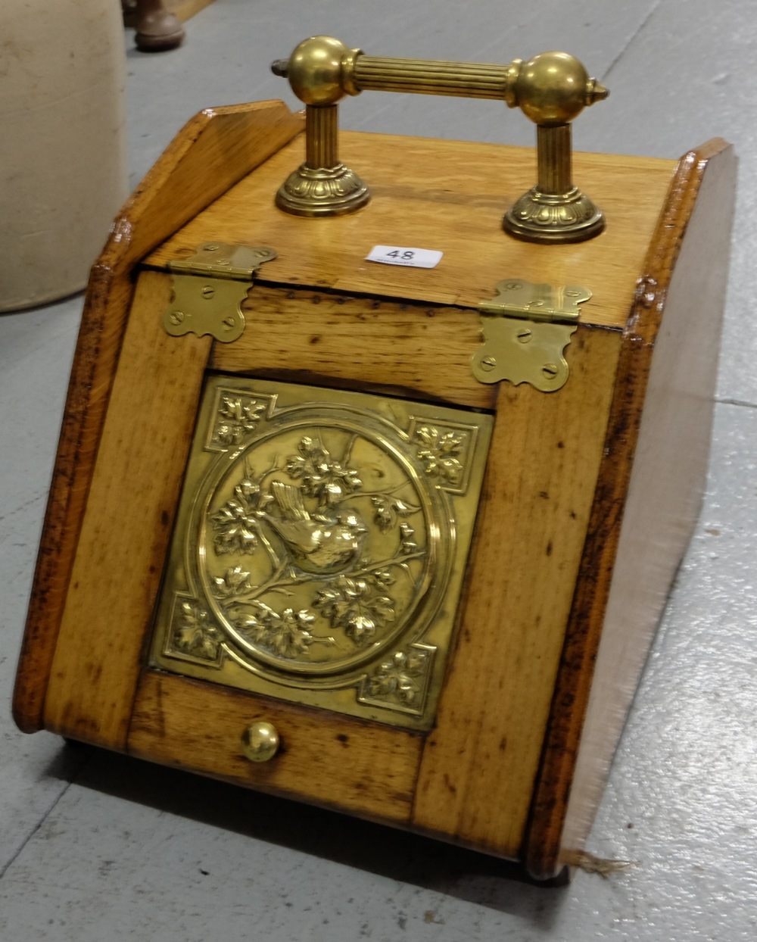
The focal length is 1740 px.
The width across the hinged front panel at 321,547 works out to 18.0 cm.
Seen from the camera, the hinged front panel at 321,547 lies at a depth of 99.6 cm.
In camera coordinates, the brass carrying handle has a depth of 103.5 cm.
